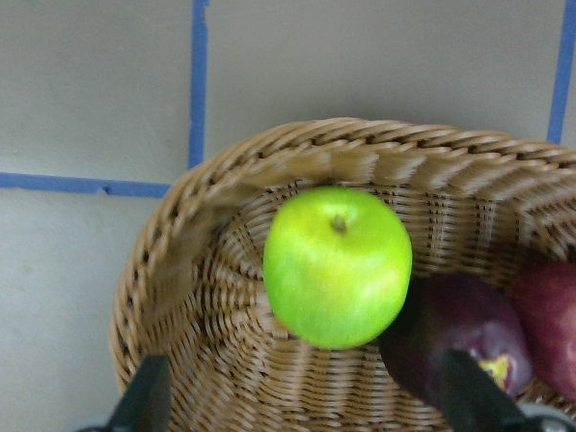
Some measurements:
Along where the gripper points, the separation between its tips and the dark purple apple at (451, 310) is 8.2cm.
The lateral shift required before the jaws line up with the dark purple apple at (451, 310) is 8.6cm to the right.
